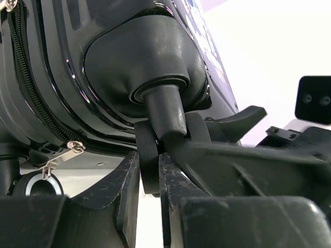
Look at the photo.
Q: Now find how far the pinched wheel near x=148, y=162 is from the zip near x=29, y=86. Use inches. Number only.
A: 3.4
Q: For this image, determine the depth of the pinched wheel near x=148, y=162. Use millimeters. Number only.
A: 127
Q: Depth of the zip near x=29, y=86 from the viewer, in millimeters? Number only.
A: 136
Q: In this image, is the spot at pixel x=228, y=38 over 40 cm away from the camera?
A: Yes.
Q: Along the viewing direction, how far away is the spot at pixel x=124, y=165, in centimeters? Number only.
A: 11.3
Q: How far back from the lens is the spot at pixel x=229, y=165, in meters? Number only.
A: 0.131
